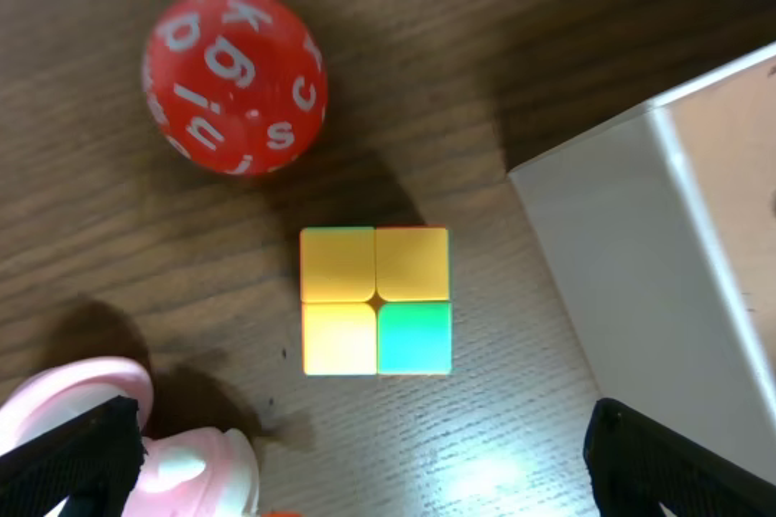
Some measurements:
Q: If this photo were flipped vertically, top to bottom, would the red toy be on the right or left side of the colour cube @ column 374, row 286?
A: left
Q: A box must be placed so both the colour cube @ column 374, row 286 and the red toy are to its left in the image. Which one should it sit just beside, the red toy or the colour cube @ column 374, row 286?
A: the colour cube
